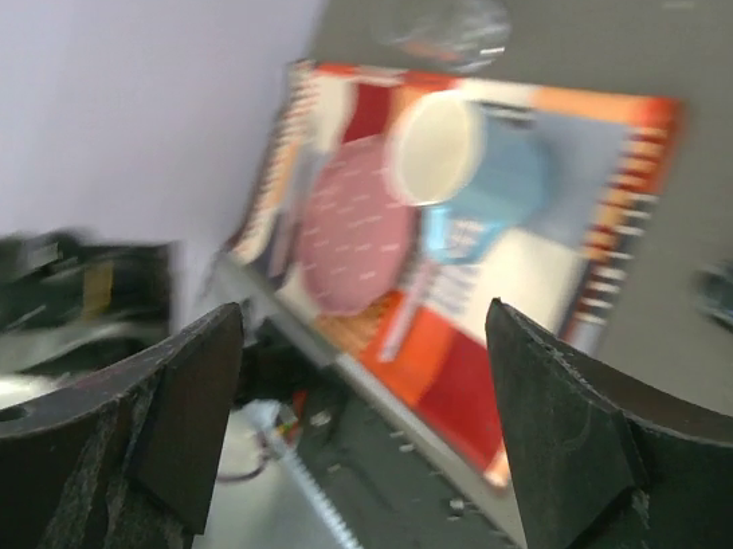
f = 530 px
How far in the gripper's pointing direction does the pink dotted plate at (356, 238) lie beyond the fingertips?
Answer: 29.1 cm
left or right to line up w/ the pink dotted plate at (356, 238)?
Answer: Left
